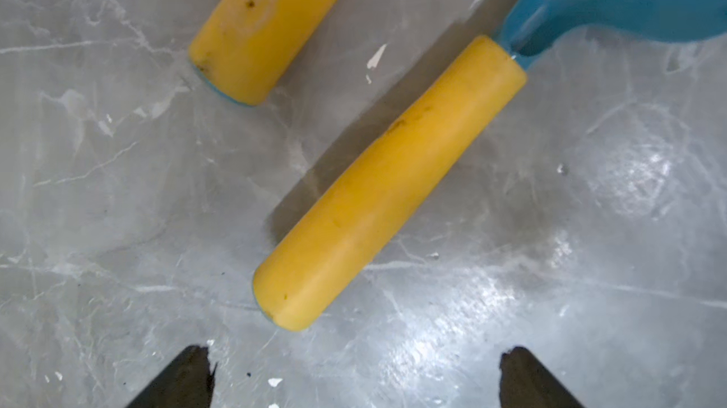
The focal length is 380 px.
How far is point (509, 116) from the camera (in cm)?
11.4
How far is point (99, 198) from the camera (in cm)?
16.3
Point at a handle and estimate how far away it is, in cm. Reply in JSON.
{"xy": [376, 195], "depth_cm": 10.8}
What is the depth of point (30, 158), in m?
0.17
